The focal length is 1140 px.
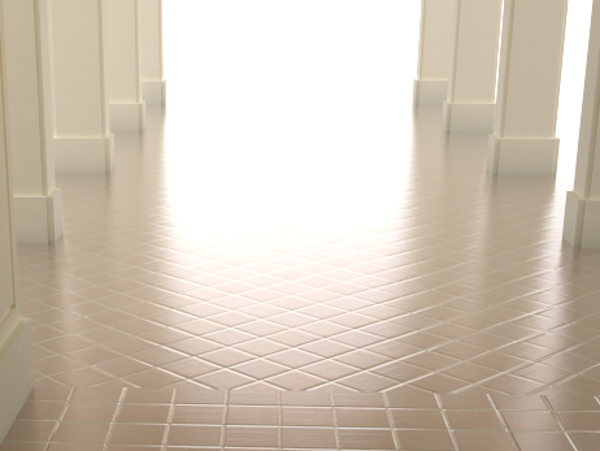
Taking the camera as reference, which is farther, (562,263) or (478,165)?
(478,165)

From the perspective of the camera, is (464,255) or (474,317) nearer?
(474,317)

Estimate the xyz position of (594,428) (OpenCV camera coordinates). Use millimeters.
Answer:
(1556, 1082, 6153)

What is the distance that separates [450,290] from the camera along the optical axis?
884 cm

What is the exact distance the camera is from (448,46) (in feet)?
70.1

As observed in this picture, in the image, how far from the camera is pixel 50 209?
10.1m

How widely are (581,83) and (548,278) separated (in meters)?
17.2

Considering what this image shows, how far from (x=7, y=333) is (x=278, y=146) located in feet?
34.1

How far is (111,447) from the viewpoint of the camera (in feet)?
18.6

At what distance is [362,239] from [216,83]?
15531 millimetres

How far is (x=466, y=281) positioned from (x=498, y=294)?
1.34ft

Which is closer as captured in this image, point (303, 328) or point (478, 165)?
point (303, 328)

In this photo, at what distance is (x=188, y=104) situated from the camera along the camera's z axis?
70.2 feet

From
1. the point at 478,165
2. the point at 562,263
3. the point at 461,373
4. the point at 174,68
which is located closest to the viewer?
the point at 461,373

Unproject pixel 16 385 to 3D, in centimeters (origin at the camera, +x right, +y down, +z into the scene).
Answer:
(-155, 87, 605)

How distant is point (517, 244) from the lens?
10.4 metres

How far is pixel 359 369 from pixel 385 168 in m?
7.66

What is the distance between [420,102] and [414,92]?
21 cm

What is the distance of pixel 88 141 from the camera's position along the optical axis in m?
13.8

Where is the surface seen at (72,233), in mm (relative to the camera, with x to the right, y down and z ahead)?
(-2135, 67, 10584)

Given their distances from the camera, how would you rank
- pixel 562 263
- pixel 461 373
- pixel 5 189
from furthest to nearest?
pixel 562 263 > pixel 461 373 > pixel 5 189

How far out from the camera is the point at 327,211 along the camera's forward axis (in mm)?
11769

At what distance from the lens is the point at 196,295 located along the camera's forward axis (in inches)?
336
